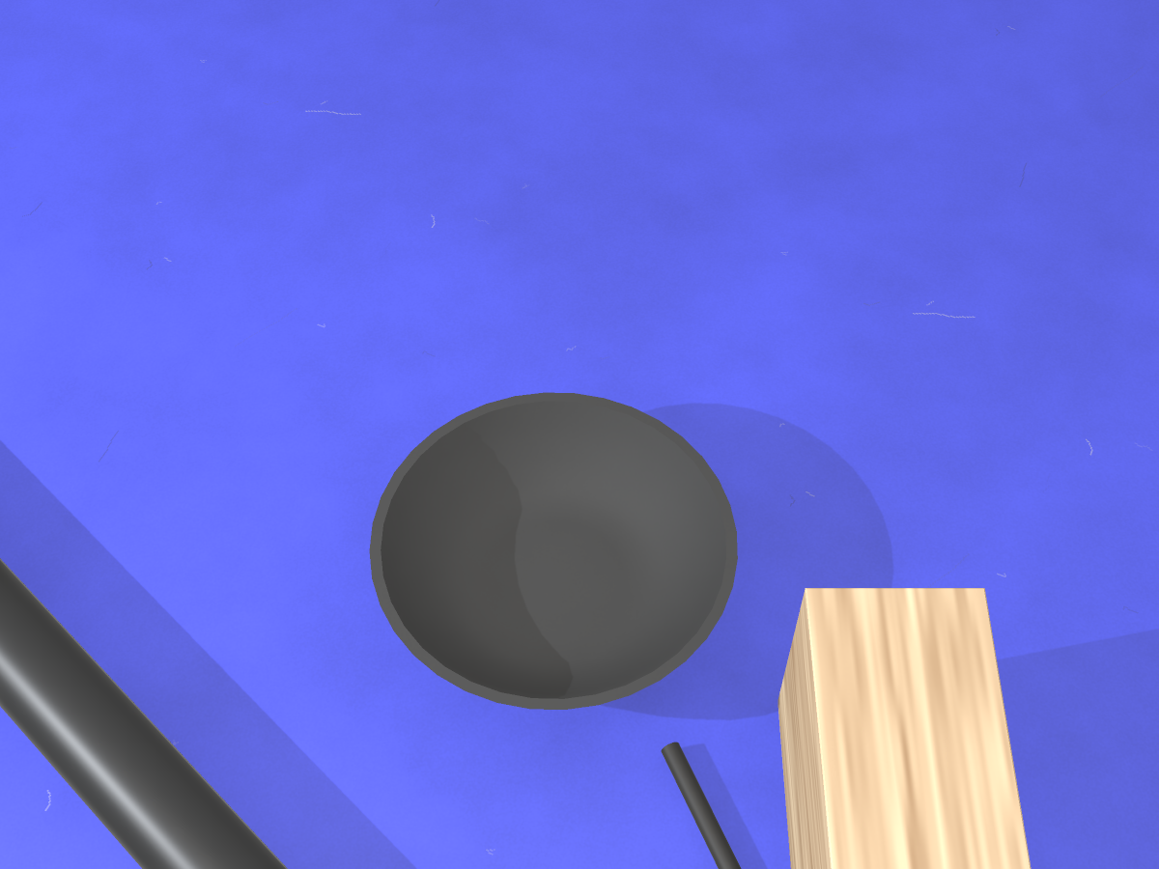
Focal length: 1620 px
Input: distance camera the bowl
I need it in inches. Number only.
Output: 17.9
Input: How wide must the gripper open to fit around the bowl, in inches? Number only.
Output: 3.8
